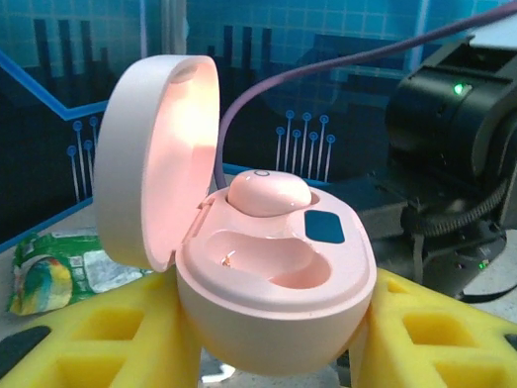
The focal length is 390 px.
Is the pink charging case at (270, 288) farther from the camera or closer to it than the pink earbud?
closer
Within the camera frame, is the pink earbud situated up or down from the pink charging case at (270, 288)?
up
